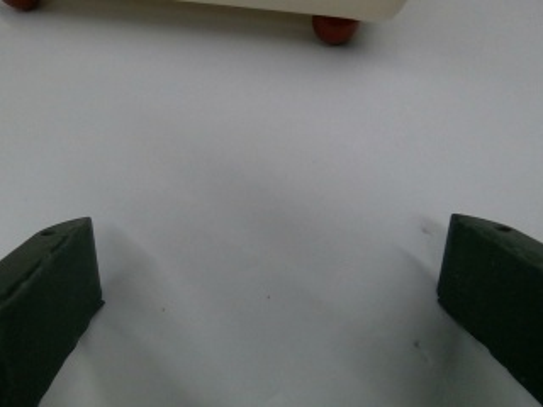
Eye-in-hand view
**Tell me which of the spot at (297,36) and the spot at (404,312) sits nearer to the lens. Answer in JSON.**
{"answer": "spot at (404,312)"}

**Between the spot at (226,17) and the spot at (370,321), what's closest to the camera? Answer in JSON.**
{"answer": "spot at (370,321)"}

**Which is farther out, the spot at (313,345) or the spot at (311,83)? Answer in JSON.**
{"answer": "spot at (311,83)"}

